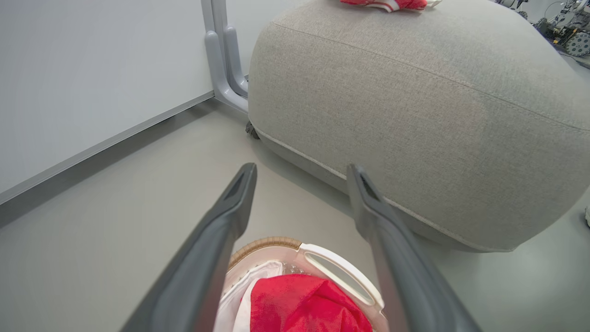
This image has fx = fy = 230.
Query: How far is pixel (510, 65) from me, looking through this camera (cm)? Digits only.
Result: 29.0
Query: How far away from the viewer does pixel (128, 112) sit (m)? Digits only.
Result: 0.534
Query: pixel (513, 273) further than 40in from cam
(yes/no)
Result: no
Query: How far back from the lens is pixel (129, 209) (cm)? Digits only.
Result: 49.4
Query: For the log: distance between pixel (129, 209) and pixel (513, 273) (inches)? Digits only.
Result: 33.4
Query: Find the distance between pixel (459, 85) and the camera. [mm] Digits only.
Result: 290
